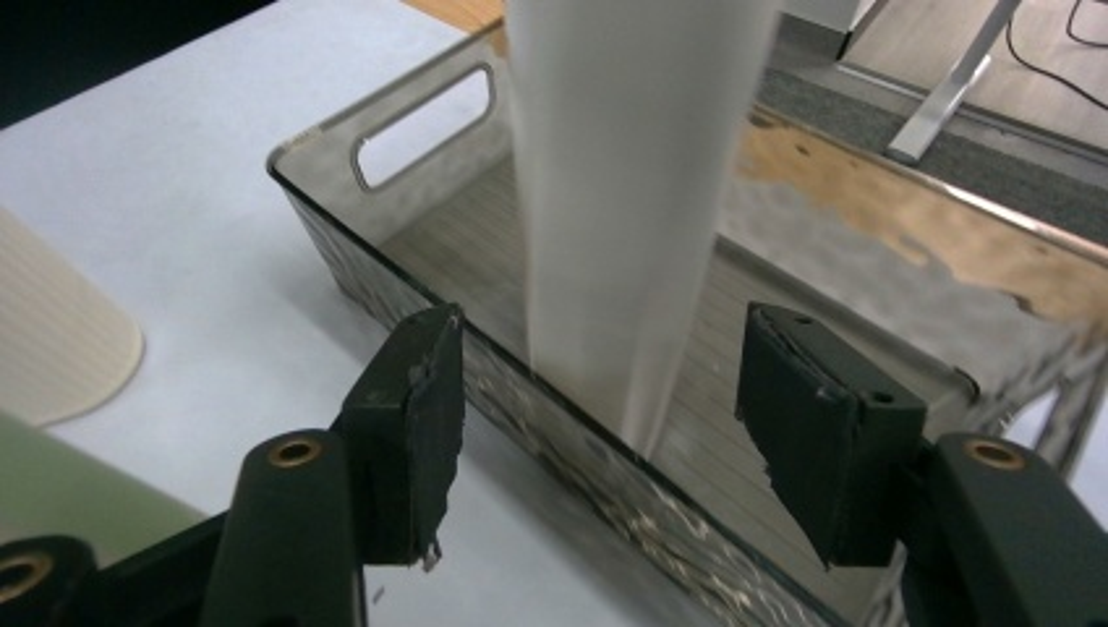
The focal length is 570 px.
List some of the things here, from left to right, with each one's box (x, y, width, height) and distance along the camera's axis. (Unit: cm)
1. beige ribbed cup: [0, 206, 144, 220]; 22.9 cm
2. gray plastic basket: [269, 24, 834, 600]; 29.7 cm

